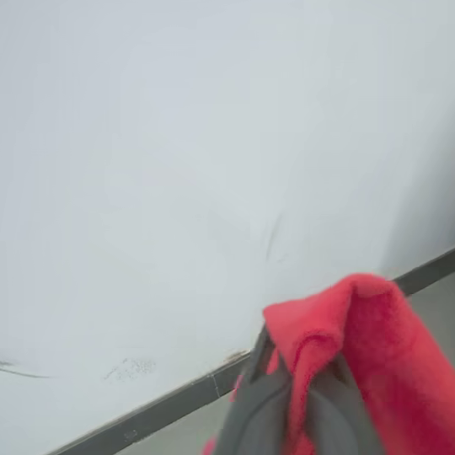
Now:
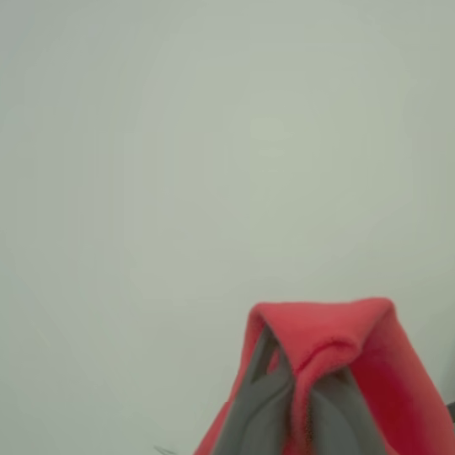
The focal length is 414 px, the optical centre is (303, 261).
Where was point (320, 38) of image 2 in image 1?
out of view
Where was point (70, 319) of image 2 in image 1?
out of view
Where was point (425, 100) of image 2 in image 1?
out of view
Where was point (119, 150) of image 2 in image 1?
out of view
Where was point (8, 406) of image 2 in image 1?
out of view
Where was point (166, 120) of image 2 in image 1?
out of view
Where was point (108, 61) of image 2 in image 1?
out of view
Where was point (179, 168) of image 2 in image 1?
out of view
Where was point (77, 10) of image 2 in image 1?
out of view
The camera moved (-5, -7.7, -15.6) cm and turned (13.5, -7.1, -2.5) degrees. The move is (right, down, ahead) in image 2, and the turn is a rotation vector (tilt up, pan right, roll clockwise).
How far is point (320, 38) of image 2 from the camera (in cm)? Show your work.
Same point in image 1: out of view, so can't triangulate
Estimated depth ≈ 37.3 cm
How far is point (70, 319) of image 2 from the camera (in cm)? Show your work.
Same point in image 1: out of view, so can't triangulate
Estimated depth ≈ 37.5 cm
